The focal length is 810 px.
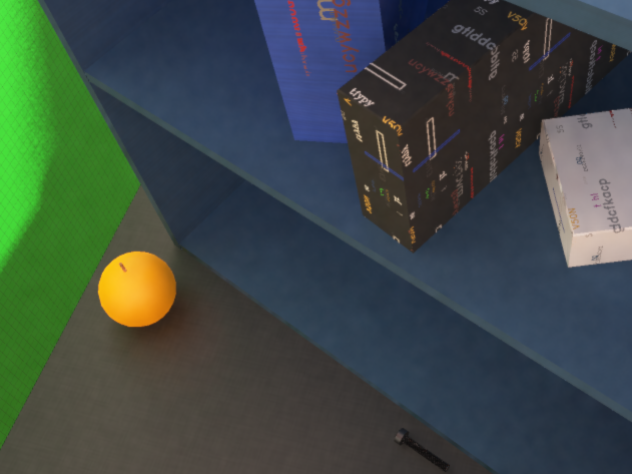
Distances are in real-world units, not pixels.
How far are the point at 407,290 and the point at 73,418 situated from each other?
27.3 centimetres

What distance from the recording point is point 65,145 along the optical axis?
3.520 feet

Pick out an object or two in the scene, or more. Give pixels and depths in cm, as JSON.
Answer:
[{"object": "box", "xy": [460, 107], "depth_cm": 35.7}, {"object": "bolt", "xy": [420, 449], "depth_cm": 55.9}]

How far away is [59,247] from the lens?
1098 millimetres

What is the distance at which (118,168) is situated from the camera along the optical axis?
1.20 meters

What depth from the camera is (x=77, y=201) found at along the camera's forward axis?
1119 millimetres

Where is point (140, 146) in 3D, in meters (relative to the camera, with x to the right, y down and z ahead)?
(-0.129, -0.066, 0.601)

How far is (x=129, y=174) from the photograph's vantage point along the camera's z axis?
48.49 inches

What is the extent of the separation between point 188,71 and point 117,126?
9.0 centimetres

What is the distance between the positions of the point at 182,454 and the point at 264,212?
211 millimetres

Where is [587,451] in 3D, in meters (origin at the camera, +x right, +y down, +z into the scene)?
(0.181, 0.143, 0.537)

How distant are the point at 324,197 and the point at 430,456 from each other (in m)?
0.22

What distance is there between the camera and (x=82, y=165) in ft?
3.66

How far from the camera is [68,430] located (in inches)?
24.49

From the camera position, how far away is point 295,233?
26.67 inches
